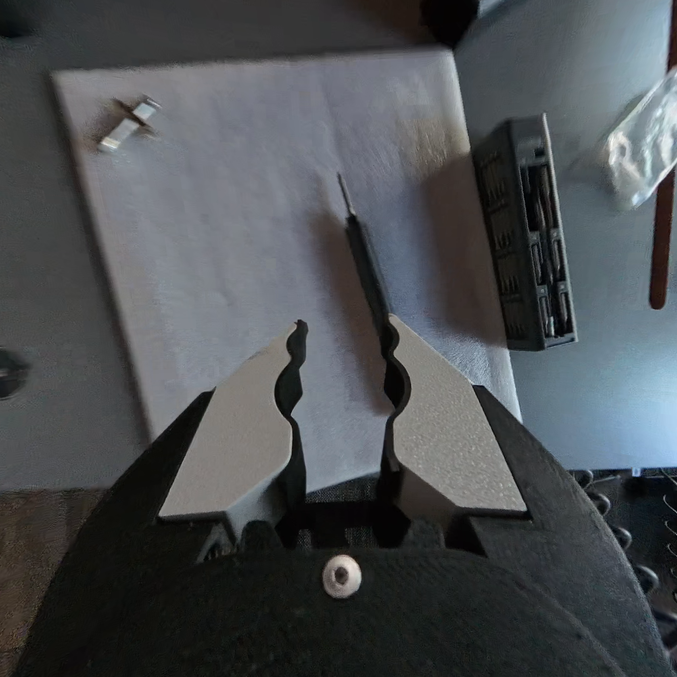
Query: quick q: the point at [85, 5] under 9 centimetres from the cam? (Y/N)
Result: N
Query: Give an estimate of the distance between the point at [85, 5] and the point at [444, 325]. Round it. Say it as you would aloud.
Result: thirty-two centimetres
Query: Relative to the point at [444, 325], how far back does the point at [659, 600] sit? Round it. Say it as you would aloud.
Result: eighty-eight centimetres
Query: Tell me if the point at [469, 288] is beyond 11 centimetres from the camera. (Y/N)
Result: Y
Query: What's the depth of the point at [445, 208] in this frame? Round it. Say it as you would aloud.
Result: twenty-six centimetres
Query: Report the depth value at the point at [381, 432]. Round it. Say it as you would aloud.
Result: twenty-five centimetres
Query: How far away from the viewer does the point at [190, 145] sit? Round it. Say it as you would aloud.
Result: twenty-three centimetres
